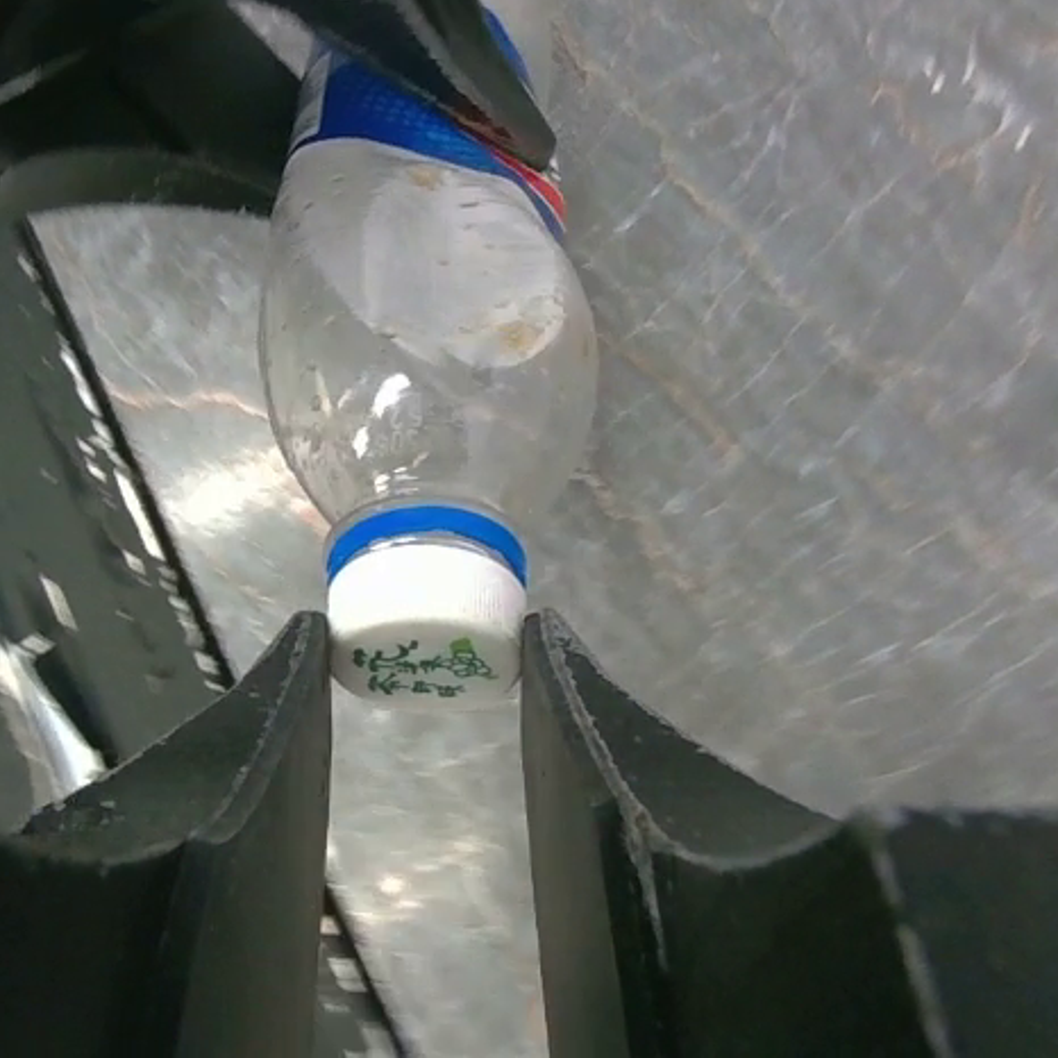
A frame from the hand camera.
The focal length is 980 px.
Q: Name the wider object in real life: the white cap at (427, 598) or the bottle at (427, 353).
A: the bottle
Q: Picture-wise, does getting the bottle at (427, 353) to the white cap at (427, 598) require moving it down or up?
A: down
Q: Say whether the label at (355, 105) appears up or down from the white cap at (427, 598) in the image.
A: up
